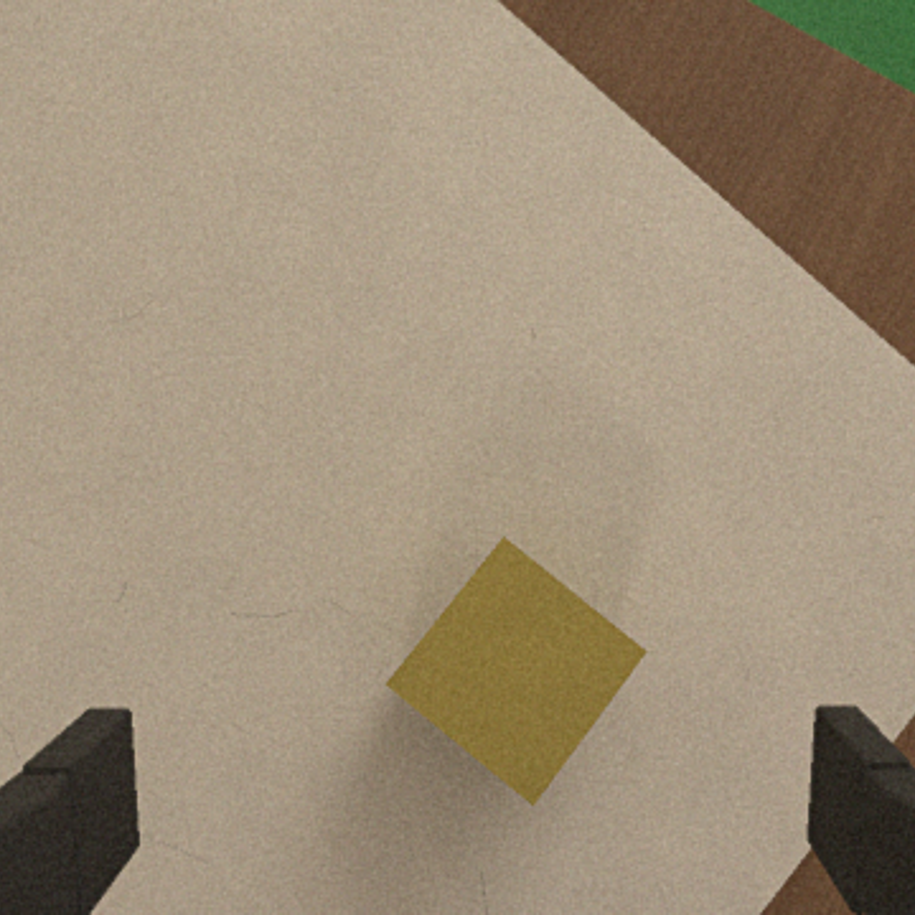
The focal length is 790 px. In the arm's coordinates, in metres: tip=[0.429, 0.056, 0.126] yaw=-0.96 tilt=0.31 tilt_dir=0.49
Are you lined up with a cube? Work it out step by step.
Cube: at (517, 669)
Where the gripper would land: (475, 718)
Offset right in the image ≈ 0.010 m
Offset up in the image ≈ 0.010 m
Image right, in the arm's axes = (cos(yaw), sin(yaw)) = (cos(-0.96), sin(-0.96)) = (0.574, -0.819)
Image up, in the arm's axes = (-sin(yaw), cos(yaw)) = (0.819, 0.574)
Move = offset right * image right + offset up * image up = 0.010 * (0.574, -0.819) + 0.010 * (0.819, 0.574) = (0.014, -0.002) m
Target = tip + move = (0.429, 0.056) + (0.014, -0.002) = (0.443, 0.054) m
Length of the move = sqrt(0.014^2 + (-0.002)^2) = 0.014 m
Lined up (within 0.02 m)? 0.014 < 0.02, so yes
